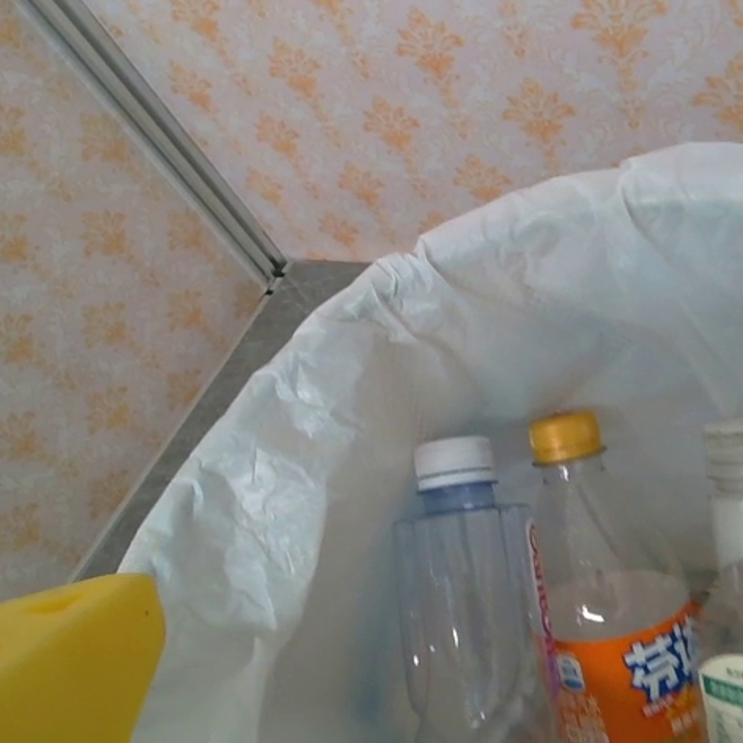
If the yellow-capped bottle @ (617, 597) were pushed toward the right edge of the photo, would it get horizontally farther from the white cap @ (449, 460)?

yes

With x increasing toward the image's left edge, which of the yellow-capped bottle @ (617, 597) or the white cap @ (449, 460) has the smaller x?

the yellow-capped bottle

